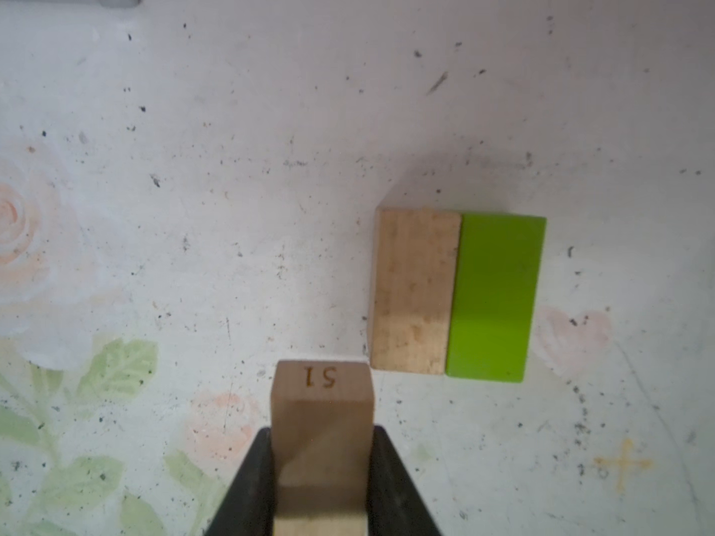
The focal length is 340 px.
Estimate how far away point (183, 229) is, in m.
0.162
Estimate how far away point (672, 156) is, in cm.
14.0
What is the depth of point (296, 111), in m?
0.149
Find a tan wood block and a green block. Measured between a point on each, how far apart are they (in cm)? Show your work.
Tan wood block: pixel (415, 234), depth: about 12.4 cm
Green block: pixel (501, 240), depth: about 12.2 cm
Gap in the image plane: about 3.1 cm
Depth gap = 12.4 - 12.2 = 0.2 cm
Total distance = sqrt(gap in the image plane^2 + depth gap^2) = sqrt(3.1^2 + 0.2^2) = 3.1 cm
